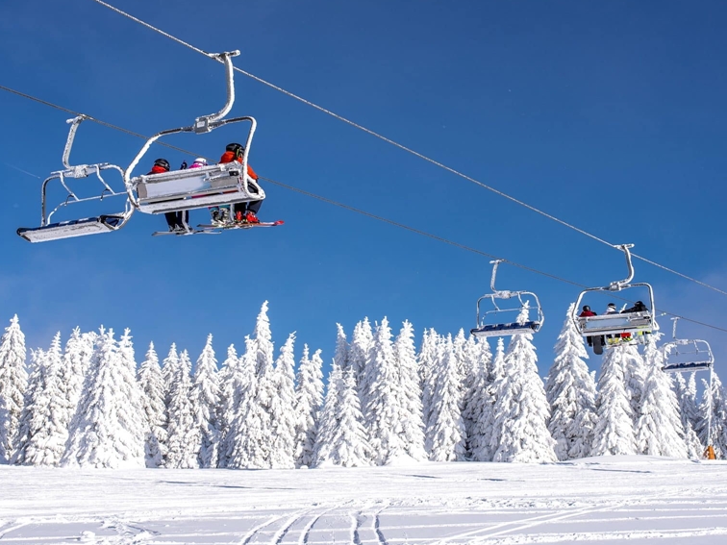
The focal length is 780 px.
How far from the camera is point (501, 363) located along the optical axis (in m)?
56.9

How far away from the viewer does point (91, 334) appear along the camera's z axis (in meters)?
70.1

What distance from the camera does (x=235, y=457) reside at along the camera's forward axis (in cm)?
5187

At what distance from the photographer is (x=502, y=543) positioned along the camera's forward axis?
11.6 metres

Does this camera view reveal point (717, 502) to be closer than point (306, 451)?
Yes

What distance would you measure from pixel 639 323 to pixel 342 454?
3171 centimetres

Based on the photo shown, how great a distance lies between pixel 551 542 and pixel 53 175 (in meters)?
8.95

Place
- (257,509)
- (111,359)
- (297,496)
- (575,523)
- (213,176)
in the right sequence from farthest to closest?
(111,359) > (297,496) > (257,509) > (575,523) > (213,176)

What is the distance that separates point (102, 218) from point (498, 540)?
752cm

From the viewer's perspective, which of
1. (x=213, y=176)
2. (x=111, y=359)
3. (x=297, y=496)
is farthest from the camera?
(x=111, y=359)

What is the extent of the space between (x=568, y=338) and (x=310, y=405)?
741 inches

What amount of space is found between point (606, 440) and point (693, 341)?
23181mm

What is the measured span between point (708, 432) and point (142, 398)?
162 ft

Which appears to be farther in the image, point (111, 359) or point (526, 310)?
point (111, 359)

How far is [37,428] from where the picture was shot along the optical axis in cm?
5208

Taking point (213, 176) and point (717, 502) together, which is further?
point (717, 502)

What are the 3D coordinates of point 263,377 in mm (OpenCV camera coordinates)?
(-6700, 7095, 53384)

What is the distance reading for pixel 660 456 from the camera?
45156 millimetres

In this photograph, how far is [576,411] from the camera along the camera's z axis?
5274 centimetres

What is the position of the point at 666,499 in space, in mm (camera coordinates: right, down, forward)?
(7143, 5343, 18091)

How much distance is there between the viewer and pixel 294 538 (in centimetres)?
1246

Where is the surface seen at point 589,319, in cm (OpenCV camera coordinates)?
(629, 131, 2148)

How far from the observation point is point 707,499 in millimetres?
17857
